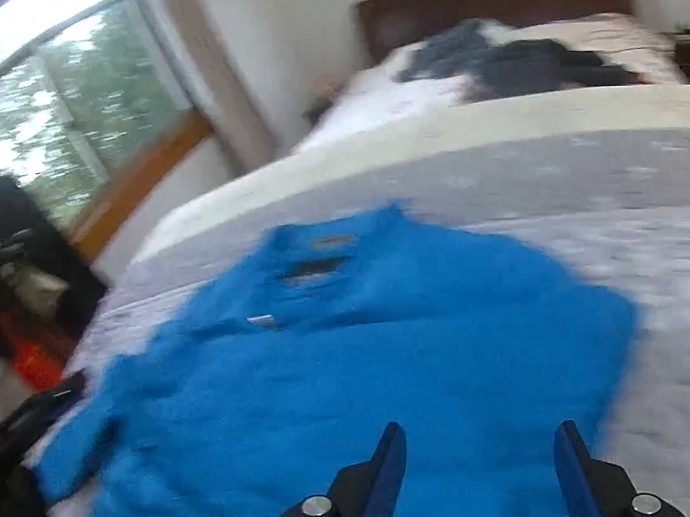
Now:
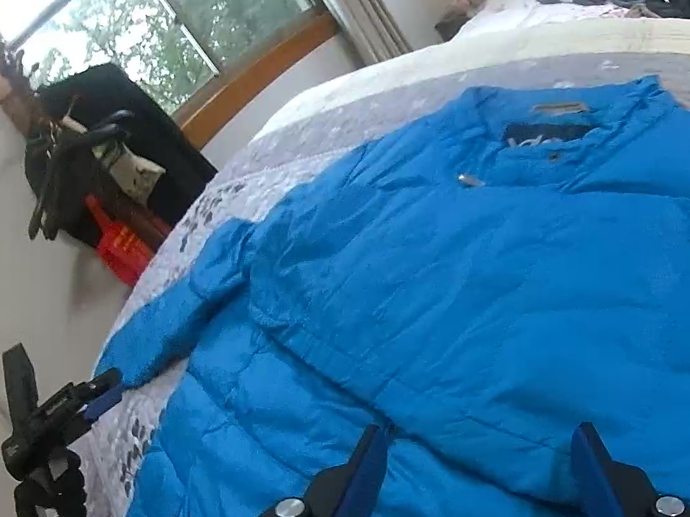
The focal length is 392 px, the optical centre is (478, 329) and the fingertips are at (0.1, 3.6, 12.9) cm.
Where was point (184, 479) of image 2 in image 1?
out of view
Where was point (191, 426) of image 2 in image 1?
out of view
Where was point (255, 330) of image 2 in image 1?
[138, 451]
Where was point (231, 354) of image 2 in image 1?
[126, 470]
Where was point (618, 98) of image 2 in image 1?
[371, 225]
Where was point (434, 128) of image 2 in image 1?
[251, 269]
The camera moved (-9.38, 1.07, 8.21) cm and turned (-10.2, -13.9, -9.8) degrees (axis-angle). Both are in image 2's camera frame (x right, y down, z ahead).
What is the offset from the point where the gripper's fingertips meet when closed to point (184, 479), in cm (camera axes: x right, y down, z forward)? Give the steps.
In image 1: out of view, so can't triangulate
Estimated depth ~ 19.5 cm
Right of the camera ~ -19.9 cm
Down from the camera ~ 10.1 cm
From the fingertips = (right, down, depth) - fingertips = (-19.9, 10.1, 19.5) - (0.1, 3.6, 12.9) = (-20.0, 6.5, 6.6) cm
Is that point where the fingertips would close? no
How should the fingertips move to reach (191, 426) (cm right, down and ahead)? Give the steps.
In image 1: out of view, so can't triangulate
Estimated depth ~ 21.8 cm
Right of the camera ~ -20.5 cm
Down from the camera ~ 7.0 cm
From the fingertips = (right, down, depth) - fingertips = (-20.5, 7.0, 21.8) - (0.1, 3.6, 12.9) = (-20.6, 3.4, 8.9) cm
Is that point where the fingertips would close? no
